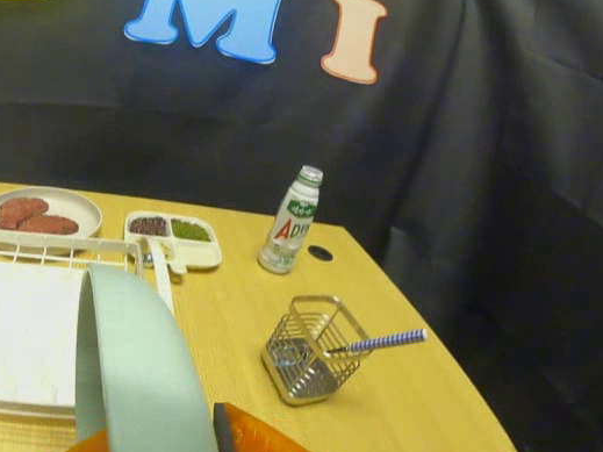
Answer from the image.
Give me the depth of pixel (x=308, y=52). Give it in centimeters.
87.2 centimeters
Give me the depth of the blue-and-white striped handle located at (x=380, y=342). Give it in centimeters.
35.5 centimeters
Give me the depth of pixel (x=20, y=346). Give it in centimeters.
29.2 centimeters
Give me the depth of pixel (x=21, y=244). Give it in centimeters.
38.9 centimeters
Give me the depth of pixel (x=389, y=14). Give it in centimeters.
90.6 centimeters
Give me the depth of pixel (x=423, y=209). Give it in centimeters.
109.6 centimeters
